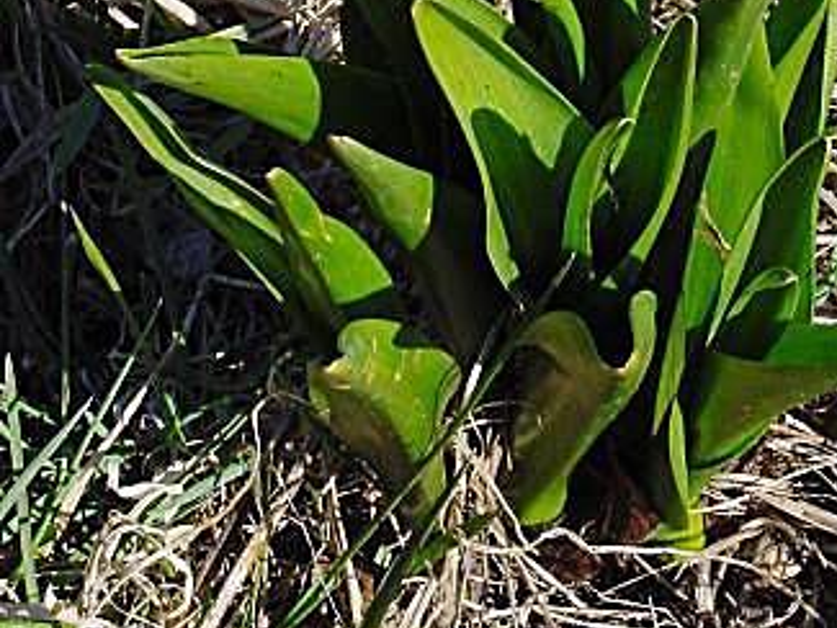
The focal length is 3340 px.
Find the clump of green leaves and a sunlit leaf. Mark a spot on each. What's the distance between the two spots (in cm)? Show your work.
Clump of green leaves: at (529, 163), depth ≈ 83.6 cm
Sunlit leaf: at (279, 88), depth ≈ 84.6 cm
Difference across the image ≈ 6.6 cm
Depth difference = 84.6 - 83.6 = 1.0 cm
Total distance = √(difference across the image² + depth difference²) = √(6.6² + 1.0²) = 6.7 cm
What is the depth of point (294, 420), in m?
0.979
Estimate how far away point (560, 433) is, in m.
0.881
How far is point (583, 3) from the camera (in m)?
0.885
